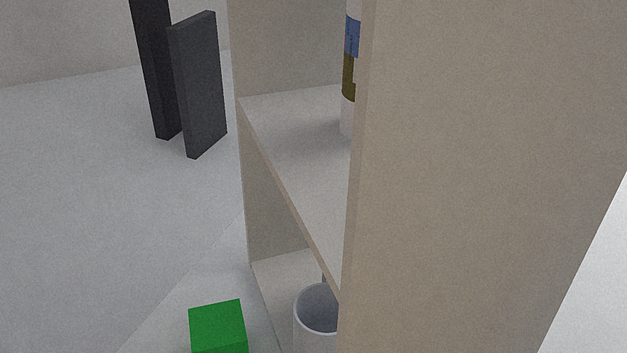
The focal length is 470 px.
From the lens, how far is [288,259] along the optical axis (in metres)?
0.69

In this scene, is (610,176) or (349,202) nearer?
(349,202)

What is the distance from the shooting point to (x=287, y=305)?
24.39 inches

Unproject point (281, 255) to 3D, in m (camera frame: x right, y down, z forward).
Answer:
(-0.047, 0.117, 0.692)

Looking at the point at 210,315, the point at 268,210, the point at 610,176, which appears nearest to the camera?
the point at 610,176

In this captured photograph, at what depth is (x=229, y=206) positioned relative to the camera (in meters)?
1.80

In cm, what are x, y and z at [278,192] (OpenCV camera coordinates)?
(-4.7, 2.2, 62.7)

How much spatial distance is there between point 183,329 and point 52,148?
183.3 cm

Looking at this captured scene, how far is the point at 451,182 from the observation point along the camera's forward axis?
264 mm

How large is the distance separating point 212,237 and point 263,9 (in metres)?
1.27

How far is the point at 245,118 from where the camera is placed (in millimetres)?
502

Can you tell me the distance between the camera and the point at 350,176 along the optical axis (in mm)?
250

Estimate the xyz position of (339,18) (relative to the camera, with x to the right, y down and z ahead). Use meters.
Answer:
(0.029, -0.174, 0.520)

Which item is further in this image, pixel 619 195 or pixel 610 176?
pixel 619 195

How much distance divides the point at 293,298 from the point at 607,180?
415 mm

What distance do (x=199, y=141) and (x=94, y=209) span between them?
503mm

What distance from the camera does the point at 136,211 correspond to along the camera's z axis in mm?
1763

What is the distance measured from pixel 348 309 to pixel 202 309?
30.7 cm

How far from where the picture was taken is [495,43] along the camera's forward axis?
0.22 meters

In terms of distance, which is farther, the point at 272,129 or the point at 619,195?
the point at 619,195

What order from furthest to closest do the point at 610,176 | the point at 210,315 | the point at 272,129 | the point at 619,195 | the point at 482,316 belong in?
the point at 619,195
the point at 210,315
the point at 272,129
the point at 482,316
the point at 610,176

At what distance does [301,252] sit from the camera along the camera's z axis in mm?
699

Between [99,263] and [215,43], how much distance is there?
3.233 ft
